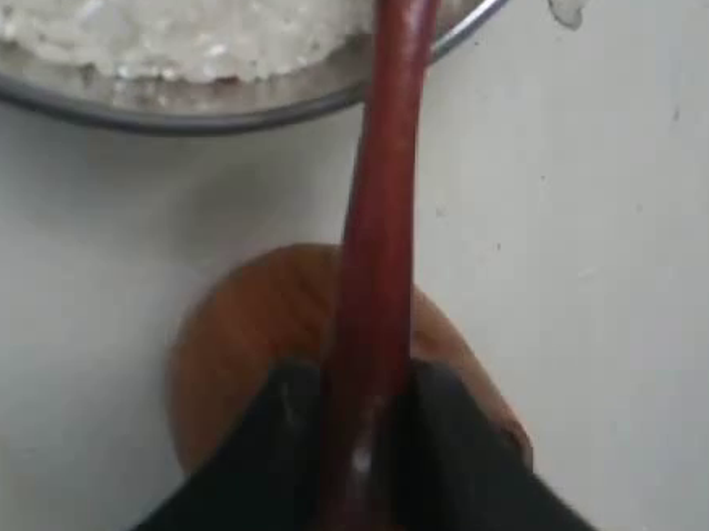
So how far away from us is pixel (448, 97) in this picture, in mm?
223 millimetres from the camera.

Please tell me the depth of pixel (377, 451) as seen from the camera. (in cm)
Somewhere near 11.0 centimetres.

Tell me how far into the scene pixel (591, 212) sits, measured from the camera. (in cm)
Somewhere near 29.1 centimetres.

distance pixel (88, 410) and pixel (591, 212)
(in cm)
I'd say 18.4 centimetres.

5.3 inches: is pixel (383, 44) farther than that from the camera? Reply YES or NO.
NO.

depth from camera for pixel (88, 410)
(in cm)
21.4 centimetres.

